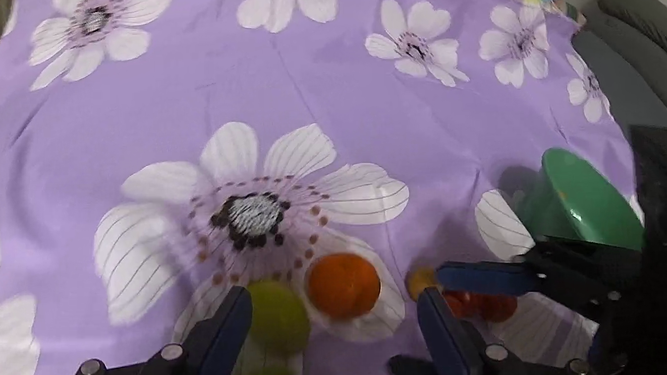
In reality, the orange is 4.4 cm wide.
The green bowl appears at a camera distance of 31.3 cm.
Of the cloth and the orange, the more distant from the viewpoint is the cloth.
